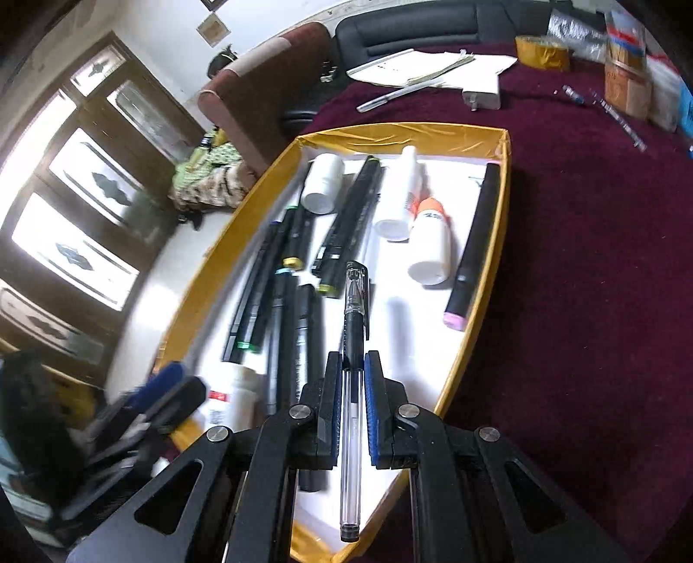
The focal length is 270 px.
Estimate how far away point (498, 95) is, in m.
0.209
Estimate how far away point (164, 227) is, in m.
2.376
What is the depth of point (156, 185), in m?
2.138
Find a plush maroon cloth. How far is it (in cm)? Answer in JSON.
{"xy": [532, 372], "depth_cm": 12.1}
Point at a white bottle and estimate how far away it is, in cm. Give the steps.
Location: (429, 237)
Opposite edges: (408, 241), (450, 241)
Size in pixels = 450 - 408 = 42 px
Real size ≈ 2.6 cm
Depth = focal length · real size / size in pixels = 270 · 2.6 / 42 = 16.7 cm
